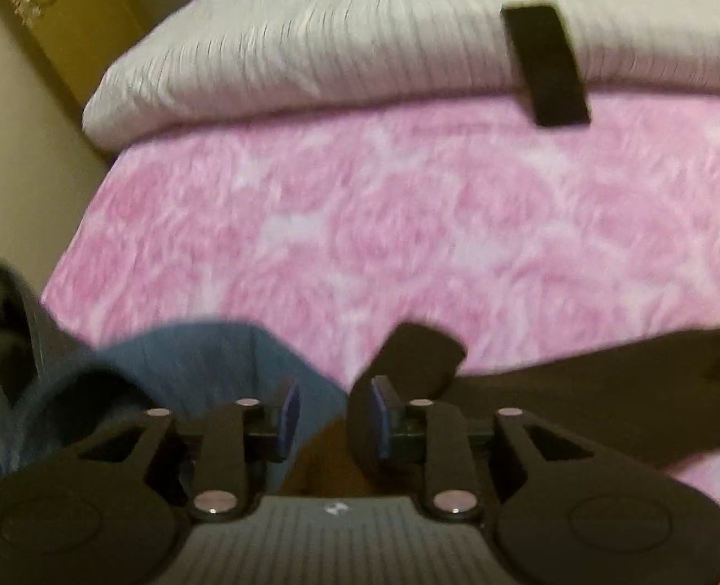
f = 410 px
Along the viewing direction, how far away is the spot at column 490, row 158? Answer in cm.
40.4
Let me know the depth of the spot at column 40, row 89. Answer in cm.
104.0
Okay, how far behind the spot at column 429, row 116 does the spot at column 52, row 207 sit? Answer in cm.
67.5
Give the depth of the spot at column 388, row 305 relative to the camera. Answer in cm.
32.9
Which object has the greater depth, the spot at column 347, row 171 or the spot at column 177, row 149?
spot at column 177, row 149
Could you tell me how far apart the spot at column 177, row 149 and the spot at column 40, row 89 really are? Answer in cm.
115.9
